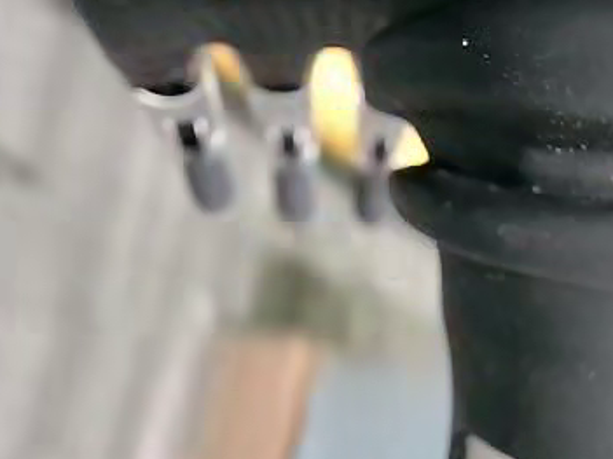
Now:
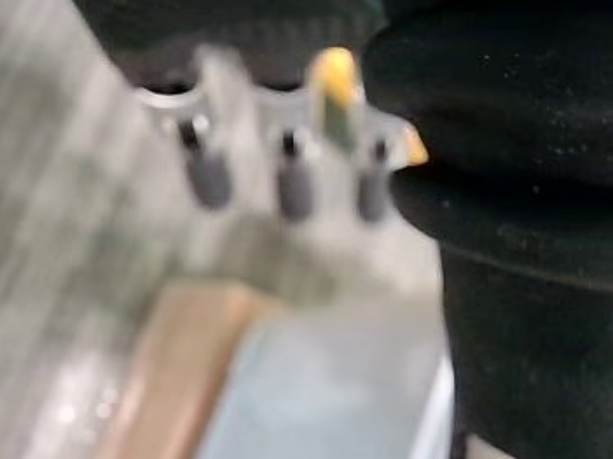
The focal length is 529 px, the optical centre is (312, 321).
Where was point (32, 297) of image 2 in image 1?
[112, 357]
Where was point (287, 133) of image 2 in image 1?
on the gripper
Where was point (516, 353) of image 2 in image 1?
on the gripper
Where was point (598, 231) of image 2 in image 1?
on the gripper
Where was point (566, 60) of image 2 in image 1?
on the gripper
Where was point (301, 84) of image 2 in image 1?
on the gripper
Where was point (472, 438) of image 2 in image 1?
on the gripper
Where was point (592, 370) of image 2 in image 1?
on the gripper
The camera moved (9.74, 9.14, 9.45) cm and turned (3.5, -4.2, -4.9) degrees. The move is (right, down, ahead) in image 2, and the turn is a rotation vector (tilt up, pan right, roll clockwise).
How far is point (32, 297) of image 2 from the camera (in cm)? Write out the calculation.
Match in image 1: (112, 357)
Lens distortion: small
Corrected for the turn = (112, 357) rotated by (-3.5, 4.2, 4.9) degrees = (151, 373)
Shift in x = 151 - 32 = 119 px
Pixels from centre = 151 - 312 = -161 px
Depth = (focal length * move right - pixels from centre * move ahead) / shift = (529 * 9.74 - (-161) * 9.45) / 119 = (5152.46 - (-1521.45)) / 119 = 6673.91 / 119 = 56.1 cm
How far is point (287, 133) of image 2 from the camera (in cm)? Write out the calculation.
Match in image 1: it moves with the camera, so can't triangulate
Estimated depth: about 15.6 cm
